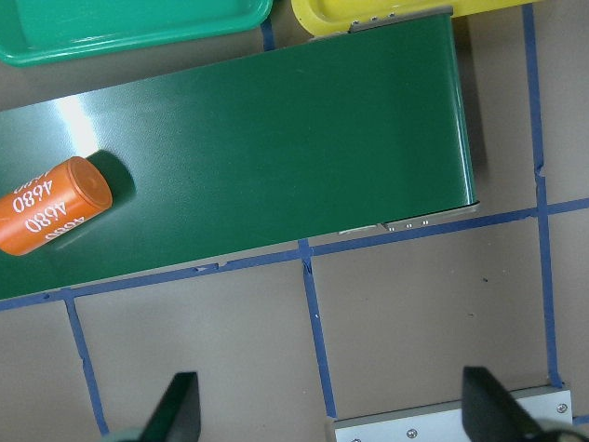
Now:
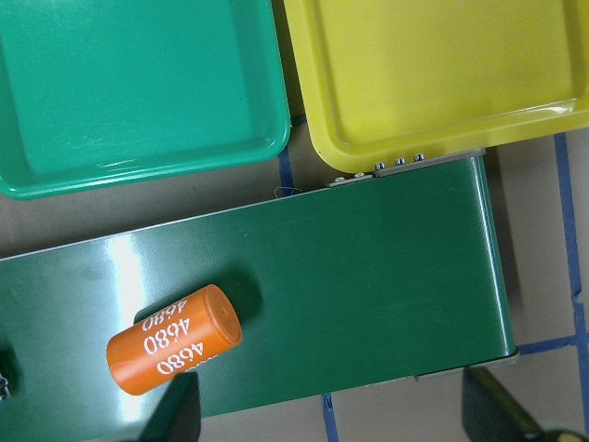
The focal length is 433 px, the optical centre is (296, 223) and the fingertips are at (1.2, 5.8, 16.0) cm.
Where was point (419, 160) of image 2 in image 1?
[391, 17]
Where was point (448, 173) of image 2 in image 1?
[418, 29]
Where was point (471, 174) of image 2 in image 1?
[440, 31]
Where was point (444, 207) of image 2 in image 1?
[414, 62]
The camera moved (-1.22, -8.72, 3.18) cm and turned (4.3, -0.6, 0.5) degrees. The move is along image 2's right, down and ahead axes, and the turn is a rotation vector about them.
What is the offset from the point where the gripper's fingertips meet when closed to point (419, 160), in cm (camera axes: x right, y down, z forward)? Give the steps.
Match in image 1: (391, 17)
Lens distortion: small
Without the rotation = (391, 17) rotated by (-4.3, 0.6, -0.5) degrees = (391, 54)
Parallax in y = 54 - 160 = -106 px
Pixels from centre = 54 - 223 = -169 px
Depth = (focal length * move down - pixels from centre * move ahead) / parallax = (433 * (-8.72) - (-169) * 3.18) / (-106) = (-3775.76 - (-537.42)) / (-106) = -3238.34 / (-106) = 30.6 cm
Right of the camera = (x - centre x) * depth / focal length = (419 - 296) * 30.6 / 433 = 8.7 cm
Down from the camera = (y - centre y) * depth / focal length = (160 - 223) * 30.6 / 433 = -4.5 cm
From the fingertips = (right, down, depth) - fingertips = (8.7, -4.5, 30.6) - (1.2, 5.8, 16.0) = (7.5, -10.3, 14.6) cm
Between the fingers? no
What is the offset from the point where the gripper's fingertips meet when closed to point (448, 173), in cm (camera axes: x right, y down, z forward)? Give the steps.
Match in image 1: (418, 29)
Lens distortion: small
Without the rotation = (418, 29) rotated by (-4.3, 0.6, -0.5) degrees = (418, 65)
Parallax in y = 65 - 173 = -108 px
Pixels from centre = 65 - 223 = -158 px
Depth = (focal length * move down - pixels from centre * move ahead) / parallax = (433 * (-8.72) - (-158) * 3.18) / (-108) = (-3775.76 - (-502.44)) / (-108) = -3273.32 / (-108) = 30.3 cm
Right of the camera = (x - centre x) * depth / focal length = (448 - 296) * 30.3 / 433 = 10.6 cm
Down from the camera = (y - centre y) * depth / focal length = (173 - 223) * 30.3 / 433 = -3.5 cm
From the fingertips = (right, down, depth) - fingertips = (10.6, -3.5, 30.3) - (1.2, 5.8, 16.0) = (9.4, -9.3, 14.3) cm
Between the fingers? no
